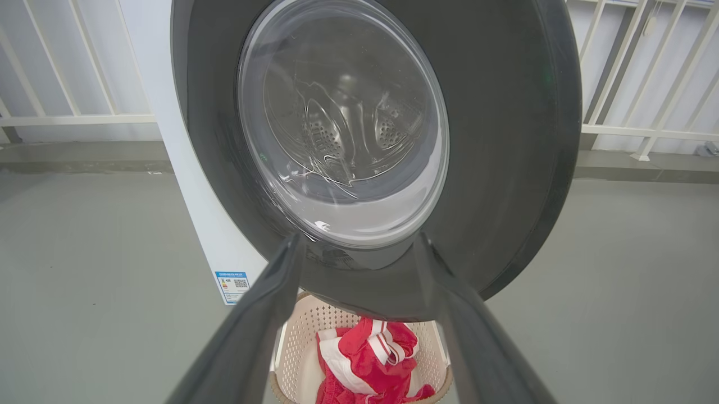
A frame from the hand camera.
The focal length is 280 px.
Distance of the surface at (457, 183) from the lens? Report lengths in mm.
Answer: 242
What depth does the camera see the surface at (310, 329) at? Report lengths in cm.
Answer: 56
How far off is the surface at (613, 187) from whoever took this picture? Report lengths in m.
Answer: 1.15
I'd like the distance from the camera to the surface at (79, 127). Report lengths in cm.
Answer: 122
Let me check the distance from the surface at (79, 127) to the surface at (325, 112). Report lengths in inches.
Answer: 58
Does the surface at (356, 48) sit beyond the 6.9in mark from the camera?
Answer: yes
